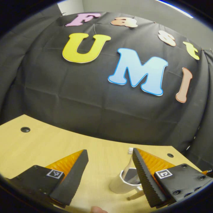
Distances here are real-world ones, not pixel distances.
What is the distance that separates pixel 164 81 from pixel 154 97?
189mm

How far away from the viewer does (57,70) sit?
2.146ft

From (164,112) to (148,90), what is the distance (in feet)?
0.869

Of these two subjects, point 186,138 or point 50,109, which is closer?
point 50,109

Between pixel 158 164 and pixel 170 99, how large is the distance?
0.802 meters

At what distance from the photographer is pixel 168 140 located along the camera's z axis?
759 mm

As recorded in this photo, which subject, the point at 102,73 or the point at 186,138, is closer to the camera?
the point at 102,73

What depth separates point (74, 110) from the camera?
697mm

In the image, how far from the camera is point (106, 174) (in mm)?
296

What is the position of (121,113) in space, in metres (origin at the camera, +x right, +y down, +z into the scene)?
(0.115, 0.057, 0.708)

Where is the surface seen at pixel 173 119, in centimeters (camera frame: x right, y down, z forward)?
(62.5, 13.8, 72.2)

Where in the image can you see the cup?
(123, 183)

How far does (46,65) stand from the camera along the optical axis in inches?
25.14

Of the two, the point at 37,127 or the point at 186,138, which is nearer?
the point at 37,127

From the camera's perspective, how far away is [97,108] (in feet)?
2.305

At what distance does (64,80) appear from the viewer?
2.192ft

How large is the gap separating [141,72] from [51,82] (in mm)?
725

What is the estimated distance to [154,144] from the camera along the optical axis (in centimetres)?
76.1
